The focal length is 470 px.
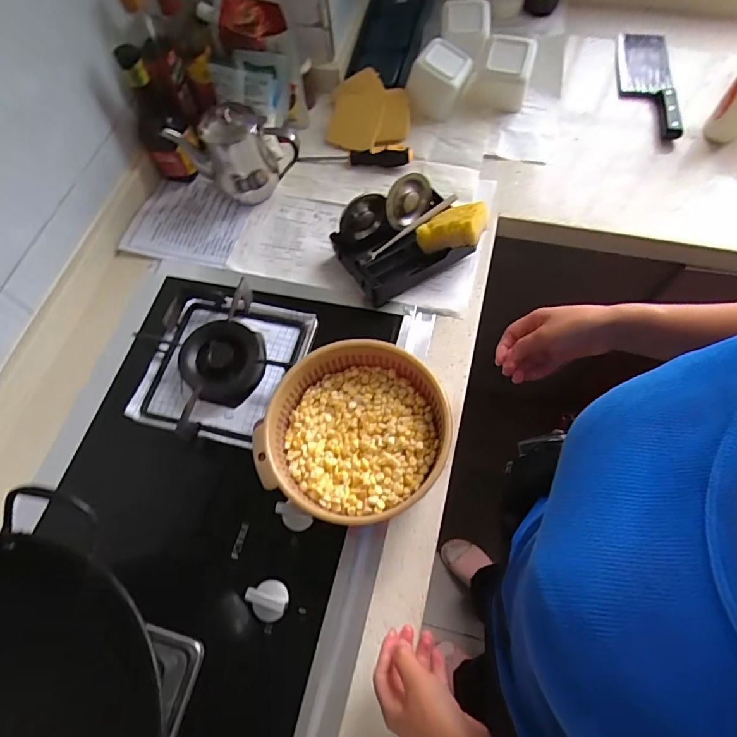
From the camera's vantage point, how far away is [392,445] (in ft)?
1.797

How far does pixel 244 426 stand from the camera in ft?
1.987

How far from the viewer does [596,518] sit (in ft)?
0.852

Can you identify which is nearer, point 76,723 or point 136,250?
point 76,723

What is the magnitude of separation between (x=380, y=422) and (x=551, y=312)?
0.231m

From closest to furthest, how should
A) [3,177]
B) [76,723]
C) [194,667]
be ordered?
1. [76,723]
2. [194,667]
3. [3,177]

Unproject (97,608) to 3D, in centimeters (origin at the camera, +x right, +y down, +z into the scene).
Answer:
(-26.0, 22.9, 44.9)

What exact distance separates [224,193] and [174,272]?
0.510 ft

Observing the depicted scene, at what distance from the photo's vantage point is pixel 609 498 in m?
0.260

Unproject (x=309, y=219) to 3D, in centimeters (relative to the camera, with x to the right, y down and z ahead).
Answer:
(-9.6, -24.4, 76.7)

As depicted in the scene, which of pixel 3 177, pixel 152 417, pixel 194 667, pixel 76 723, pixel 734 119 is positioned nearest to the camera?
pixel 76 723

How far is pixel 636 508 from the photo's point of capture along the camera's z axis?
0.245 metres

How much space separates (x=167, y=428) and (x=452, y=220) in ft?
1.548

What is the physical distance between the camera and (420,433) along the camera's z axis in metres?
0.554

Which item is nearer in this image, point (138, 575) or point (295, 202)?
point (138, 575)

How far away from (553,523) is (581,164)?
2.443 feet

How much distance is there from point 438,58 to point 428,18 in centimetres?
28.4

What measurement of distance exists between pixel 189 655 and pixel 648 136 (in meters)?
1.050

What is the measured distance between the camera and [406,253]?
0.707 meters

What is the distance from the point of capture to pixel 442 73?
79.7cm

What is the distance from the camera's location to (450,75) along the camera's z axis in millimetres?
804

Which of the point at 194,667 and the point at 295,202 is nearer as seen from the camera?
the point at 194,667

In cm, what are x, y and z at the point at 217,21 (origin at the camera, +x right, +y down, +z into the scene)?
(-22.2, -51.1, 69.1)
